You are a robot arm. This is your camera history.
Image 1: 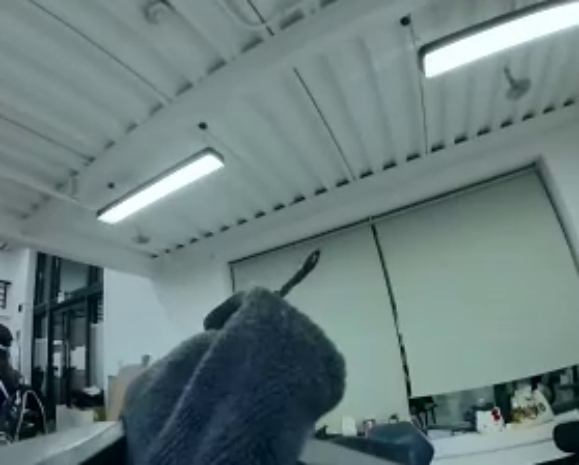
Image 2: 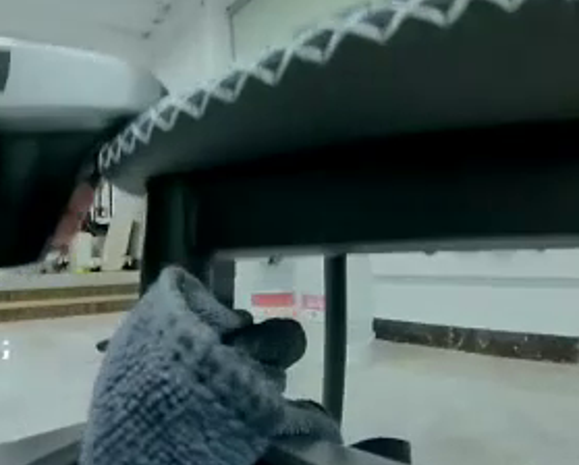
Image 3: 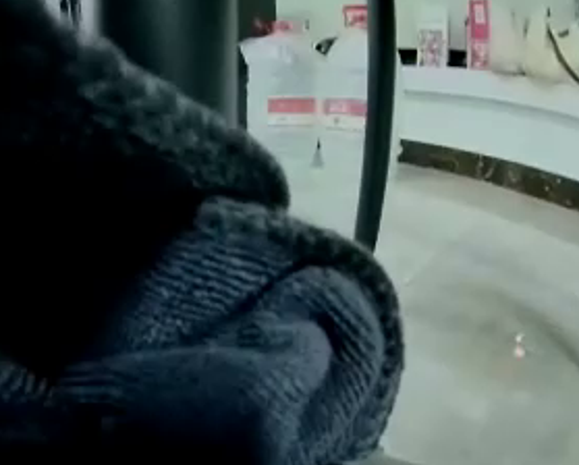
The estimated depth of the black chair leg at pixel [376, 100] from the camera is 0.35 m.
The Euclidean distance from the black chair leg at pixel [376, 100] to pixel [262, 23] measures 1.01 m.
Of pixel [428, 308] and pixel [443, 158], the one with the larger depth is pixel [443, 158].
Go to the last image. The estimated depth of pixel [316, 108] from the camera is 1.15 m.
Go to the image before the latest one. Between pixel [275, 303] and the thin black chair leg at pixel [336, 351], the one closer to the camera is the thin black chair leg at pixel [336, 351].
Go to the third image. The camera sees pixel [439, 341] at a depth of 0.37 m.
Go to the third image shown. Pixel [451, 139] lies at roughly 1.31 m from the camera.
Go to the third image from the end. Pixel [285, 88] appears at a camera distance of 2.07 m.
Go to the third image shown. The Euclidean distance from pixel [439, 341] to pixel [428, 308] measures 0.07 m.
